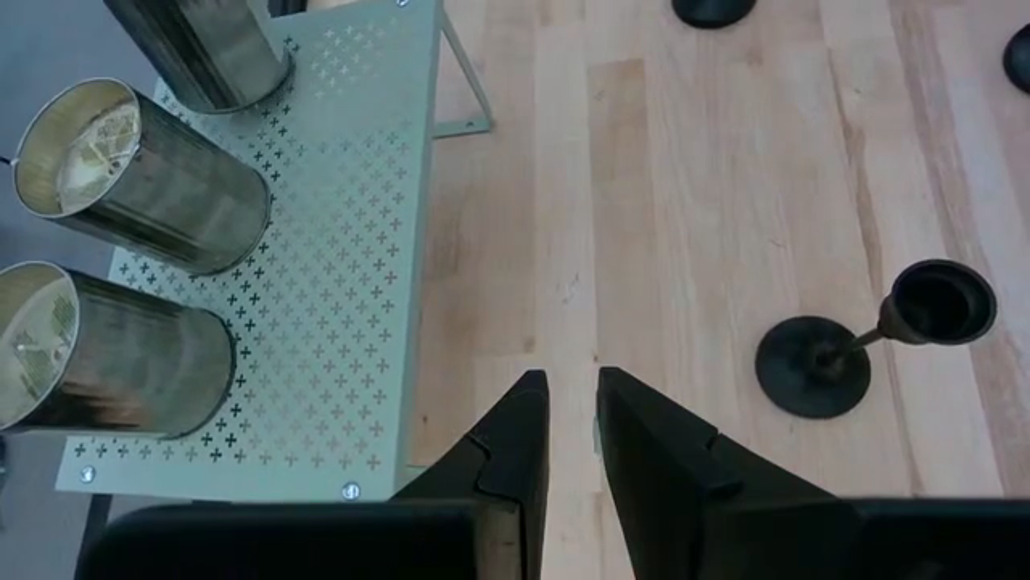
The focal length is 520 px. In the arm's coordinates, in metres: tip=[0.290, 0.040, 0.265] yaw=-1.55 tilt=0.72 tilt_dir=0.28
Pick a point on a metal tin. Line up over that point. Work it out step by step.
Metal tin: at (181, 208)
Going straight down, the gripper lands at: (622, 452)
Offset right in the image ≈ -0.206 m
Offset up in the image ≈ 0.112 m
Image right, in the arm's axes = (cos(yaw), sin(yaw)) = (cos(-1.55), sin(-1.55)) = (0.021, -1.000)
Image up, in the arm's axes = (-sin(yaw), cos(yaw)) = (1.000, 0.021)
Move = offset right × image right + offset up × image up = -0.206 × (0.021, -1.000) + 0.112 × (1.000, 0.021) = (0.108, 0.208) m
New position = tip + move = (0.290, 0.040) + (0.108, 0.208) = (0.398, 0.248) m
Length of the move = √(0.108² + 0.208²) = 0.234 m
Already lined up (within 0.02 m)? 0.234 ≥ 0.02, so no
